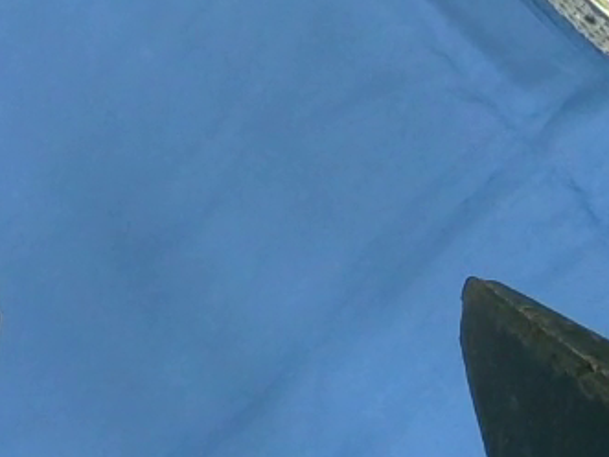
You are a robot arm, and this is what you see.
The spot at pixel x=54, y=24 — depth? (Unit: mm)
351 millimeters
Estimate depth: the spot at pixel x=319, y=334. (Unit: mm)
348 millimeters
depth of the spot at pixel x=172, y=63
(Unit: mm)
346 millimeters
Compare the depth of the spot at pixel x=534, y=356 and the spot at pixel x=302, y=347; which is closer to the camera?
The spot at pixel x=534, y=356
